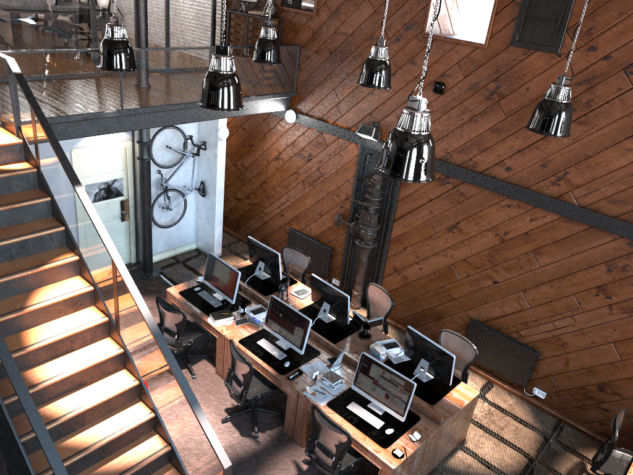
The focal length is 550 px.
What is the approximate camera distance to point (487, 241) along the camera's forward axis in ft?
24.6

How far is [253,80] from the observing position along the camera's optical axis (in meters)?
8.38

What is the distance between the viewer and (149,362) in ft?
16.5

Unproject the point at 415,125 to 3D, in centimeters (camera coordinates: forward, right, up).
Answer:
(387, 70, 79)

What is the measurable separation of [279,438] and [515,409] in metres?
3.30

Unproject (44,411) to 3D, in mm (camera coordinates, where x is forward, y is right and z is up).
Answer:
(4798, -2383, -1523)

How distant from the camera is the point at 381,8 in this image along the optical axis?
302 inches

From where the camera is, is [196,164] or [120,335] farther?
[196,164]

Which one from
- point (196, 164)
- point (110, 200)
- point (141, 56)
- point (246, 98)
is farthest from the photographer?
point (196, 164)

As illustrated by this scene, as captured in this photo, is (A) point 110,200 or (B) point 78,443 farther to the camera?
(A) point 110,200

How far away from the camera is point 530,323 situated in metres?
7.39

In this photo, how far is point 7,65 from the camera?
17.7 ft

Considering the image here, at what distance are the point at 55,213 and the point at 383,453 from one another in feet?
13.6

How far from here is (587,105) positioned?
623cm

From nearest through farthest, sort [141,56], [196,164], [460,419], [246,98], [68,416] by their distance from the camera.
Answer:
[68,416], [460,419], [141,56], [246,98], [196,164]

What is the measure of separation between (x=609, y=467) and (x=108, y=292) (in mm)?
5731

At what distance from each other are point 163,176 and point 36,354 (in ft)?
16.4

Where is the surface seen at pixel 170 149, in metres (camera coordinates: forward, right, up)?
(9.07, -2.41, 1.45)

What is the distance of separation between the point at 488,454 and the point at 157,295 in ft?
18.1

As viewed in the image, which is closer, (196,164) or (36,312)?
(36,312)

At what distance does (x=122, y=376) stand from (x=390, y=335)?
460cm

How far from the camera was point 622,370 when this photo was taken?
673 cm

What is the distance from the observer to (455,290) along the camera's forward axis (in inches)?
317
